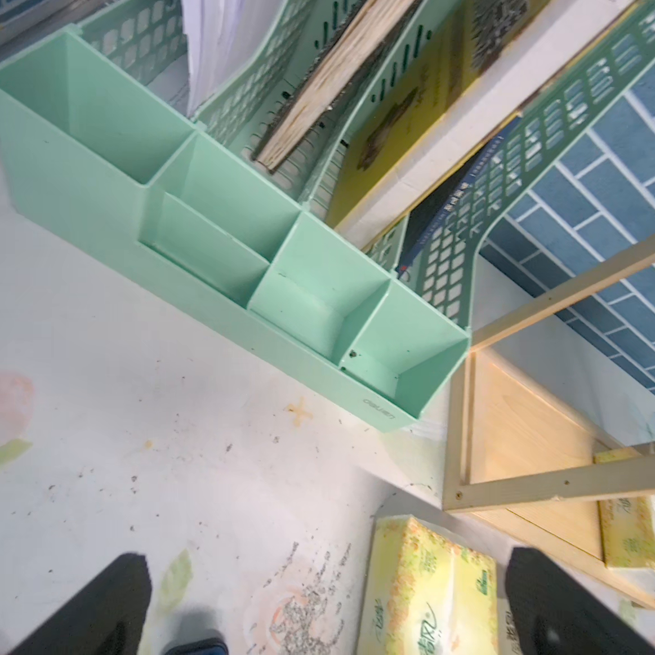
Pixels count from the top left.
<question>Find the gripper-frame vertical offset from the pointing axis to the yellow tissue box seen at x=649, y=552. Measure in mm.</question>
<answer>down: 247 mm</answer>
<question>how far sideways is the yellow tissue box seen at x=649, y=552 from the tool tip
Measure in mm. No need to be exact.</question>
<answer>right: 312 mm</answer>
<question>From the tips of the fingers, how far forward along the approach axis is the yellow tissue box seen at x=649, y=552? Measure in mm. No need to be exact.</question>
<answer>about 177 mm</answer>
